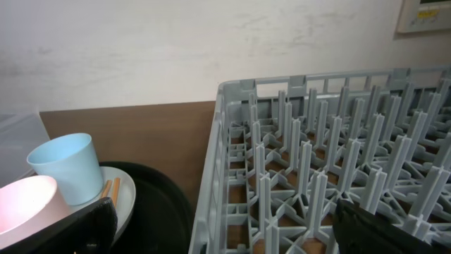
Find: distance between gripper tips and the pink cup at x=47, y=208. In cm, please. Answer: The pink cup at x=47, y=208 lies roughly 21.9 cm from the fingertips.
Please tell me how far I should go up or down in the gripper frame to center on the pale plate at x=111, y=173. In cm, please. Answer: The gripper's vertical error to the pale plate at x=111, y=173, expressed in its own frame, is 14.3 cm down.
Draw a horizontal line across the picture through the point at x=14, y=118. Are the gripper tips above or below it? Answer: In the picture, the gripper tips are below the point at x=14, y=118.
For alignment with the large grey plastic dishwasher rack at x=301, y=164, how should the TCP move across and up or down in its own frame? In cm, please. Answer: To line the gripper up with the large grey plastic dishwasher rack at x=301, y=164 in its own frame, it should move 9.2 cm right and 8.4 cm down.
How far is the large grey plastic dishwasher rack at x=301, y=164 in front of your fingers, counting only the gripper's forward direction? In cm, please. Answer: Depth-wise, along the approach, the large grey plastic dishwasher rack at x=301, y=164 lies in front of the fingers by 15.9 cm.
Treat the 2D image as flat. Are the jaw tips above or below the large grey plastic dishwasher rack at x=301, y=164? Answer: In the 2D image, the jaw tips are below the large grey plastic dishwasher rack at x=301, y=164.
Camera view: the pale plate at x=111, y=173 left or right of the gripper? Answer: Relative to the end effector, the pale plate at x=111, y=173 falls on the left.
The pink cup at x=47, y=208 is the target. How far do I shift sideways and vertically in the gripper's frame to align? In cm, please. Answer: To line the gripper up with the pink cup at x=47, y=208 in its own frame, it should move 17.3 cm left and 9.5 cm down.
